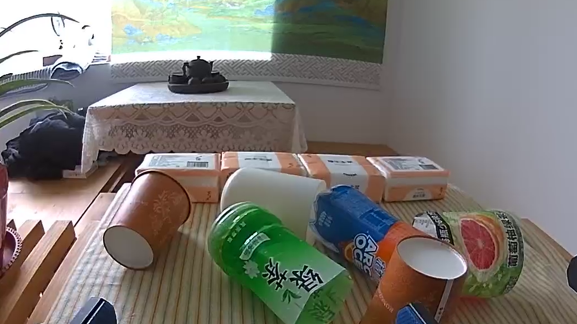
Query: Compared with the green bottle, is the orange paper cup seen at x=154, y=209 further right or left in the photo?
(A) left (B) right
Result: A
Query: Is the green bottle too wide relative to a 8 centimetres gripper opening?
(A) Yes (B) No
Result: B
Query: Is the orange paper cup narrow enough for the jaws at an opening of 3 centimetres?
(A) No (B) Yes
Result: A
